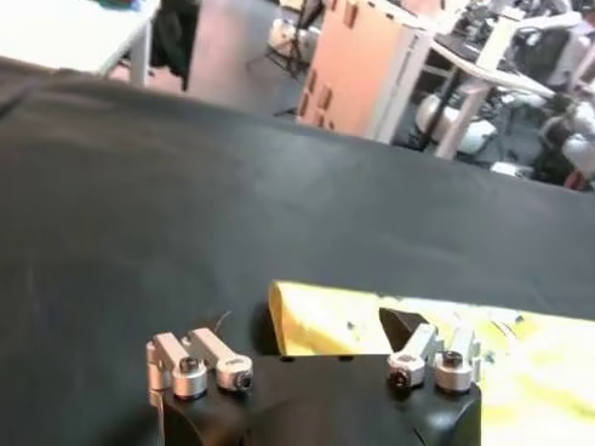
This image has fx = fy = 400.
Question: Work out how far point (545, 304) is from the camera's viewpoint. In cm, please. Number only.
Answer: 41

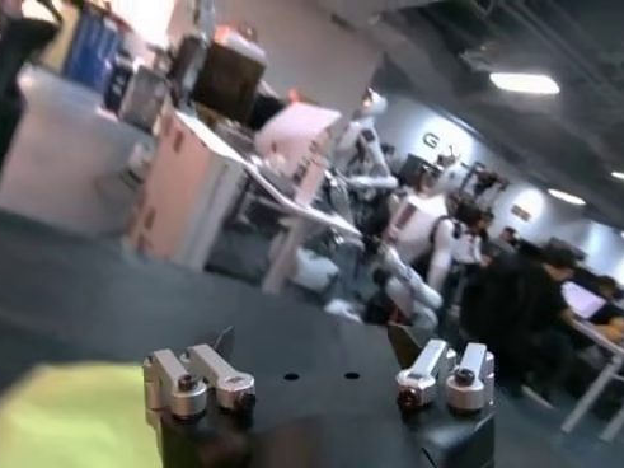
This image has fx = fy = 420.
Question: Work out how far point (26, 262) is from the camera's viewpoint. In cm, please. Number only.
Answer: 43

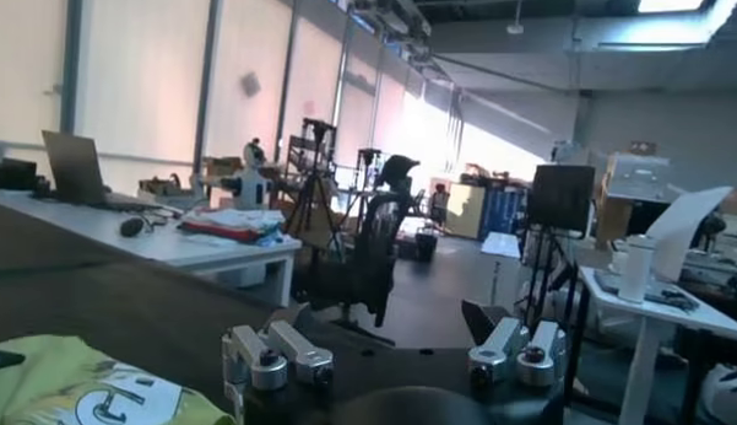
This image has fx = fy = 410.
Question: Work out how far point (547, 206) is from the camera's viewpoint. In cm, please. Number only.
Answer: 214

